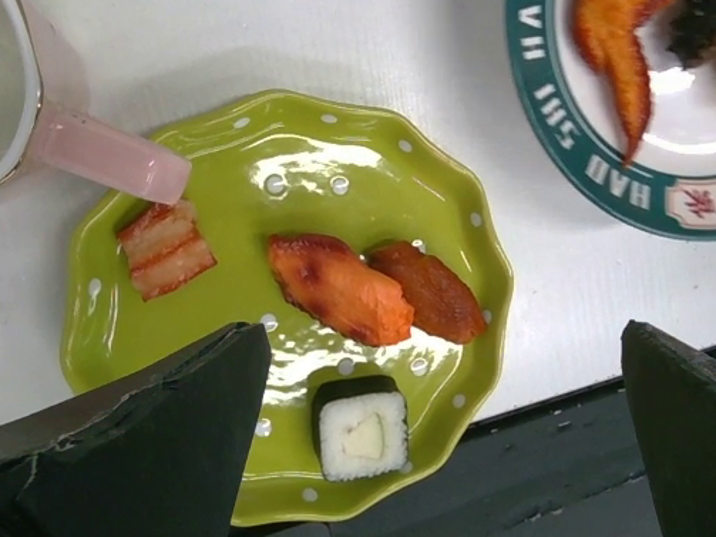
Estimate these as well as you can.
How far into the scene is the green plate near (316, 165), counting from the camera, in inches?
The green plate near (316, 165) lies at roughly 10.9 in from the camera.
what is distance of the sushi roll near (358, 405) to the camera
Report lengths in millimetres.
From the viewpoint of this photo, the sushi roll near (358, 405) is 278 mm away.
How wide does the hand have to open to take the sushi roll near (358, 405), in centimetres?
The sushi roll near (358, 405) is approximately 4.2 cm in width.
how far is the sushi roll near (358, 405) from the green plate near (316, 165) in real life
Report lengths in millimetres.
In the real scene, the green plate near (316, 165) and the sushi roll near (358, 405) are separated by 109 mm, point to point.
